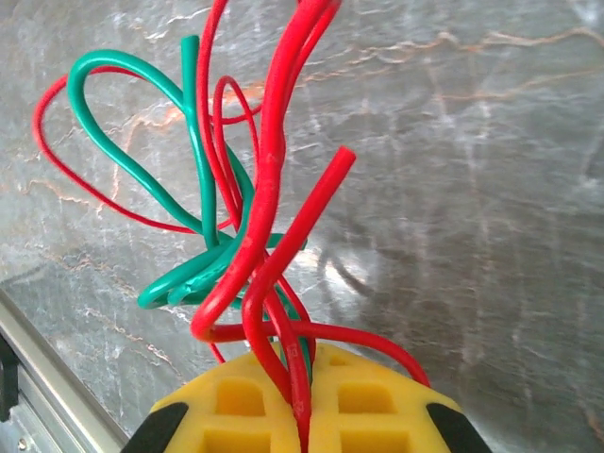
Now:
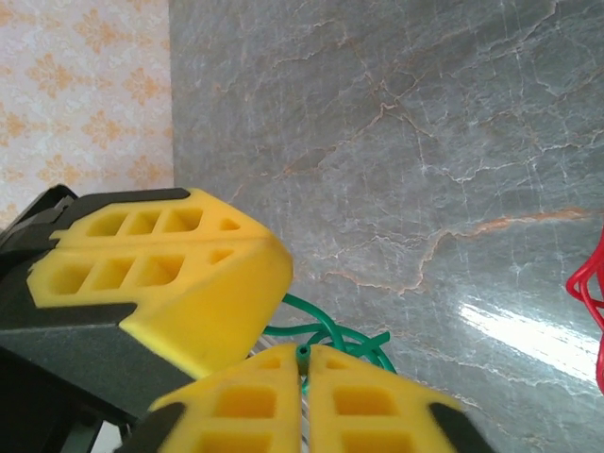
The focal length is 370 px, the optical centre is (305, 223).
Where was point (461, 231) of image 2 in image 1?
[153, 119]
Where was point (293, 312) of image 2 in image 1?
[3, 237]
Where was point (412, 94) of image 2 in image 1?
out of view
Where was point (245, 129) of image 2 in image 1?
out of view
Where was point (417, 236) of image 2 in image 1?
[112, 127]
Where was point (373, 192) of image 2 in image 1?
[68, 58]
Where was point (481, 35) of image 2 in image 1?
out of view
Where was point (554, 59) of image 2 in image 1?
out of view
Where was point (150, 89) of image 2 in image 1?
out of view
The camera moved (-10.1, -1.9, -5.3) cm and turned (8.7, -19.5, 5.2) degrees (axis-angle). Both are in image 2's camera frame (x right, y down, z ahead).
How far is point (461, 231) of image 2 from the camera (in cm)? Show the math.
Match in image 1: (153, 119)
Lens distortion: small
Without the rotation = (153, 119) rotated by (-8.7, 19.5, -5.2) degrees = (284, 191)
Shift in x = 284 - 461 = -177 px
Pixels from centre = 284 - 305 = -21 px
Depth = (focal length * move right - pixels from centre * move ahead) / shift = (370 * (-10.1) - (-21) * (-5.3)) / (-177) = (-3737 - 111.3) / (-177) = -3848.3 / (-177) = 21.7 cm
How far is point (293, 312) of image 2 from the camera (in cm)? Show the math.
Match in image 1: (3, 237)
Lens distortion: small
Without the rotation = (3, 237) rotated by (-8.7, 19.5, -5.2) degrees = (173, 305)
Shift in x = 173 - 293 = -120 px
Pixels from centre = 173 - 305 = -132 px
Depth = (focal length * move right - pixels from centre * move ahead) / shift = (370 * (-10.1) - (-132) * (-5.3)) / (-120) = (-3737 - 699.6) / (-120) = -4436.6 / (-120) = 37.0 cm
